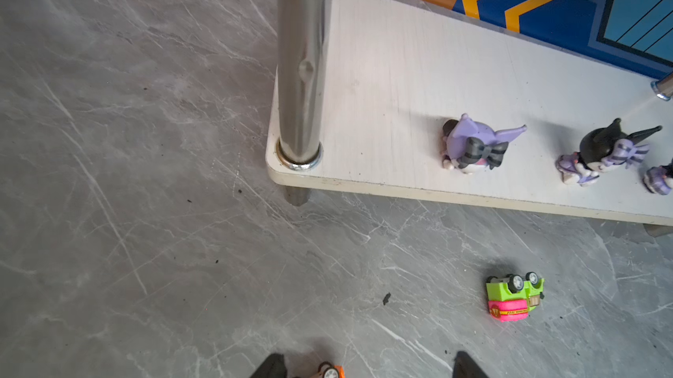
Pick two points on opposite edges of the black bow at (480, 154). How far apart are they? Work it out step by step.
Real span ≈ 2.7 cm
Edges: (465, 152), (503, 157)
Span in the image = sqrt((503 - 465)^2 + (157 - 152)^2) = 38 px
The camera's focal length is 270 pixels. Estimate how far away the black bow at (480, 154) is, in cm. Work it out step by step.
Depth = focal length * real span / span in the image = 270 * 2.7 / 38 = 19.2 cm
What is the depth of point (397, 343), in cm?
21.9
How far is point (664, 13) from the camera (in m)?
0.45
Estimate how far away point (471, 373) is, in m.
0.08
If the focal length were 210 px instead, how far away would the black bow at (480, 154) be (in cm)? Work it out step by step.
Depth = focal length * real span / span in the image = 210 * 2.7 / 38 = 14.9 cm
